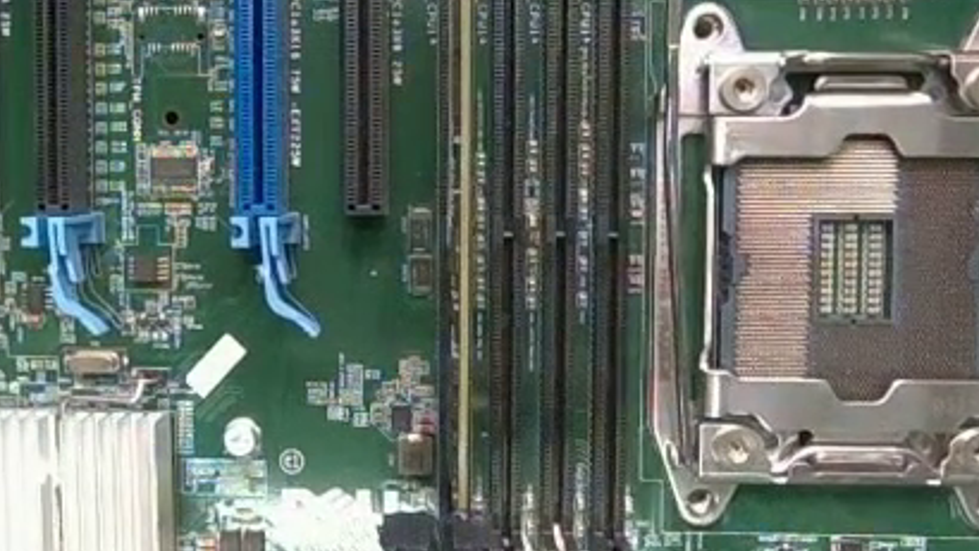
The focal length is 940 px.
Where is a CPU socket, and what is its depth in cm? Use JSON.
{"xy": [867, 194], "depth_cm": 18.1}
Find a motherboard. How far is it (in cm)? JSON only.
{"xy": [497, 84], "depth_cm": 18.5}
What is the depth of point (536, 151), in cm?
18.6
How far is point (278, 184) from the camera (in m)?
0.184
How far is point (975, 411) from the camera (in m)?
0.178
